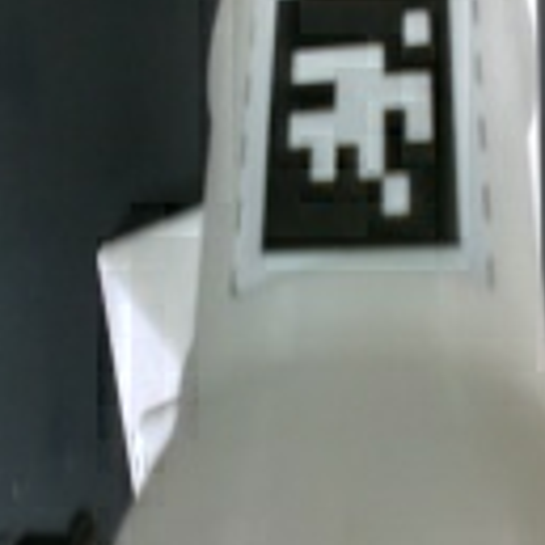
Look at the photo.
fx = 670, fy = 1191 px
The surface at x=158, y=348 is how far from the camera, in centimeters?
Somewhere near 18.9 cm.
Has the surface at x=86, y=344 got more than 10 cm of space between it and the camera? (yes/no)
yes
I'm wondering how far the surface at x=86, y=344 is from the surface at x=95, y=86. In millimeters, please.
Close to 42 mm.
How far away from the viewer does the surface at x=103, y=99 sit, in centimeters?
19.2 cm, roughly.
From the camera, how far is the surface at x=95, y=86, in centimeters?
19.2 cm.
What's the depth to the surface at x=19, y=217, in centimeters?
The surface at x=19, y=217 sits about 19.4 cm away.
